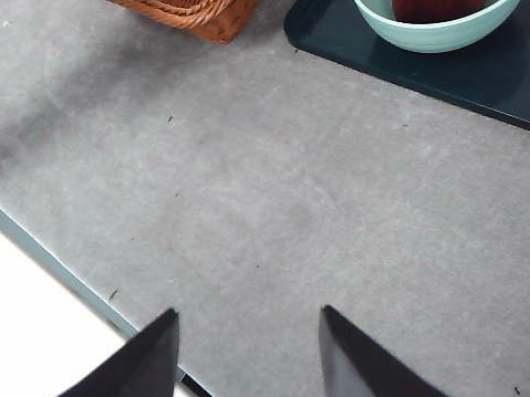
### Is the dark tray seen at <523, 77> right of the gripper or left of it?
The dark tray seen at <523, 77>? right.

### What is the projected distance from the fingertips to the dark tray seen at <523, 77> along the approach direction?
0.236 meters from the fingertips.

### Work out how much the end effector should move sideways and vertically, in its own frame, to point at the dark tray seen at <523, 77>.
It's 0.183 meters to the right and 0.030 meters up in the gripper's frame.

